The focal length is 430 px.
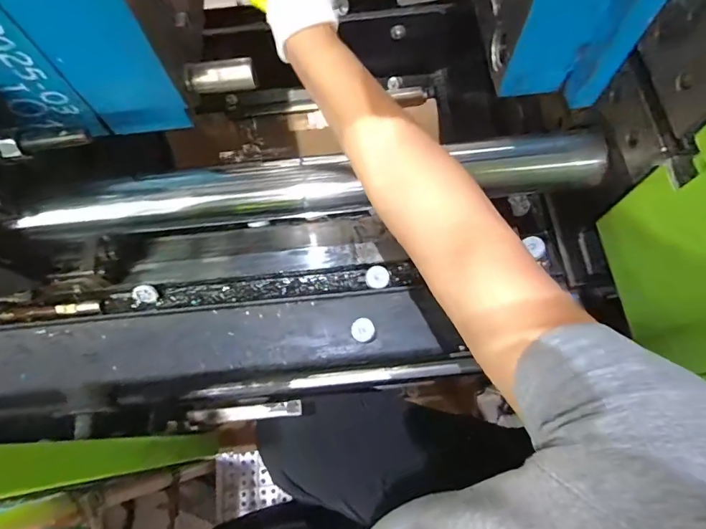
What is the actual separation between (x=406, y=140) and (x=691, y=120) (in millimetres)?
216

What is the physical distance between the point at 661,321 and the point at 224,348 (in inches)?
18.62

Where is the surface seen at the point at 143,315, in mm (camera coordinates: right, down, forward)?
(-276, 68, 566)

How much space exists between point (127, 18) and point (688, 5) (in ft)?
1.415

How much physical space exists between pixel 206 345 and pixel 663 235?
509mm

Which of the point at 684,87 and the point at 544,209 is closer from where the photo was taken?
the point at 684,87

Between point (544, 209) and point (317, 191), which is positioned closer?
point (317, 191)

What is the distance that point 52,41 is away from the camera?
35.5cm

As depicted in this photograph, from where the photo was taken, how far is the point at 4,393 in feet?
1.774

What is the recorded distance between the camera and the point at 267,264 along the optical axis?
0.572m

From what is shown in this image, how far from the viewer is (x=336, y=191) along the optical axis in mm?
513

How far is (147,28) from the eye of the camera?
0.360m

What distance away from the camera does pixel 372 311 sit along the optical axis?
54.7 centimetres

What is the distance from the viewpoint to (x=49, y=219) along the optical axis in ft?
1.558

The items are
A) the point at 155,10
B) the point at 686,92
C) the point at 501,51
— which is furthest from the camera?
the point at 501,51

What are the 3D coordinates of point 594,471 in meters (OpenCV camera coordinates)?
(0.112, 0.096, 0.199)

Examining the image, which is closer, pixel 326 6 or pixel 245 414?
pixel 326 6

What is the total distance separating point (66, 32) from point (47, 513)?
502 mm

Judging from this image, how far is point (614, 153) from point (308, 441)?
1.556 ft

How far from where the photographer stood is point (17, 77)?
38.4 cm

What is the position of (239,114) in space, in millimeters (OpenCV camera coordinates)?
(-223, -297, 848)

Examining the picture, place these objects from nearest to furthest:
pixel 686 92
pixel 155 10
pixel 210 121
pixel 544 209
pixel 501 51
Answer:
pixel 686 92 < pixel 155 10 < pixel 501 51 < pixel 544 209 < pixel 210 121

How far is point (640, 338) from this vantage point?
0.413m
